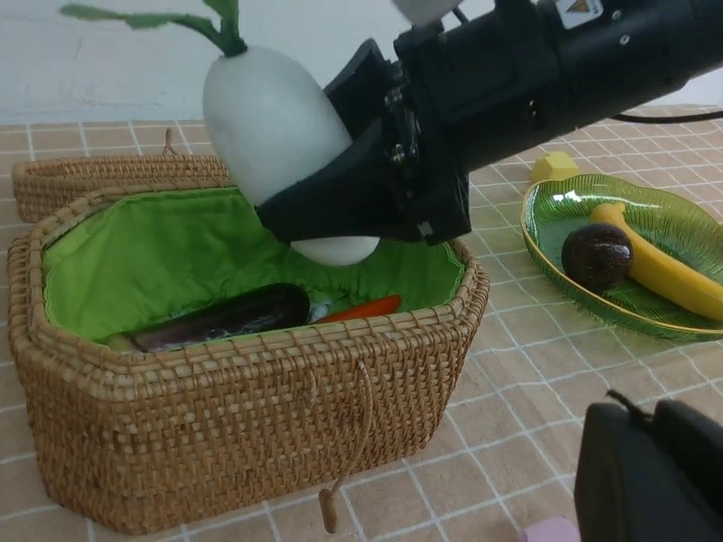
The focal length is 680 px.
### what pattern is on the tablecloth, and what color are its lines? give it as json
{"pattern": "grid", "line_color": "white"}

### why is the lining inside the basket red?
the basket's lining is actually green, not red.

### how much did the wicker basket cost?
i can't tell what the basket cost from a photo.

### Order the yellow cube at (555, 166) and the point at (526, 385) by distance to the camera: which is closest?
The point at (526, 385).

